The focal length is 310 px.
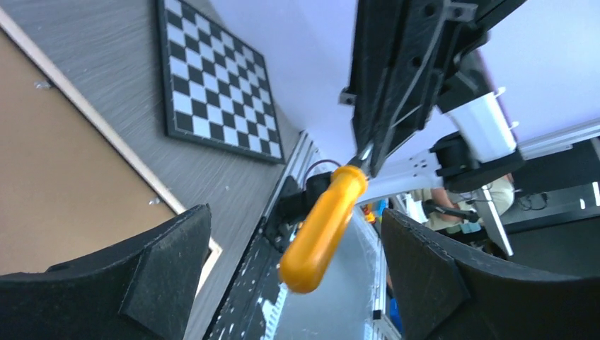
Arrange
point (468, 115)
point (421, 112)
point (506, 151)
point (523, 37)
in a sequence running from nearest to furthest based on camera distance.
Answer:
point (421, 112) → point (468, 115) → point (506, 151) → point (523, 37)

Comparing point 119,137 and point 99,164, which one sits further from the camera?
point 119,137

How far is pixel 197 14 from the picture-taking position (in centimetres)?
64.1

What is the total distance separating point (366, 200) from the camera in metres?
0.66

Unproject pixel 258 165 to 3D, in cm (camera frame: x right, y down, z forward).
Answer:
(-9.2, -1.5, 68.2)

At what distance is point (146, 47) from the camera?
51.8 centimetres

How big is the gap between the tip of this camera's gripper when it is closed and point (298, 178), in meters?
0.65

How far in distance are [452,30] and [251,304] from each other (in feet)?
1.62

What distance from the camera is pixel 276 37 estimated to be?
77.7 centimetres

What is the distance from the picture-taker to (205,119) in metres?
0.55

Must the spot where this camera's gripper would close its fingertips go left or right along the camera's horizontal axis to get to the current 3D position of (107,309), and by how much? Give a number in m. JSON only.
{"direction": "left", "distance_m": 0.040}

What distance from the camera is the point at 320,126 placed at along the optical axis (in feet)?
2.97

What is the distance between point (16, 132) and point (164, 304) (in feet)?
1.16

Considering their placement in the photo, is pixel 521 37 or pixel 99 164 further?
pixel 521 37

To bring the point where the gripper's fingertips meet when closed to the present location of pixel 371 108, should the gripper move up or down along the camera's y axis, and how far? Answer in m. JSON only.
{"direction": "up", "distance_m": 0.061}

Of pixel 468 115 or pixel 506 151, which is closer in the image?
pixel 468 115

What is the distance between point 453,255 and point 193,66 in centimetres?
59.0

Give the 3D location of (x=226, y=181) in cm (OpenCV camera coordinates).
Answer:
(-13.8, 1.8, 57.8)

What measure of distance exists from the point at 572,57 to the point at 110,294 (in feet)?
2.94

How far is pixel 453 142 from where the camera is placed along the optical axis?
0.53 metres

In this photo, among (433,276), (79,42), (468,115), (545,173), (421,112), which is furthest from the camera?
(545,173)

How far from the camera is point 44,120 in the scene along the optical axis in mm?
347

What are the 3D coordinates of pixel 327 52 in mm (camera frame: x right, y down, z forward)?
(71, -301, 771)

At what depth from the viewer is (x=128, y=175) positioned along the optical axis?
0.41m

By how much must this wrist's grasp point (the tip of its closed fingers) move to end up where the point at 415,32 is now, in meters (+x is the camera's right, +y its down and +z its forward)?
(0.078, -0.108, 0.049)

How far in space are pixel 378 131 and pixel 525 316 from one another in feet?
0.52

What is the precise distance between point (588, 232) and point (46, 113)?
5.10 m
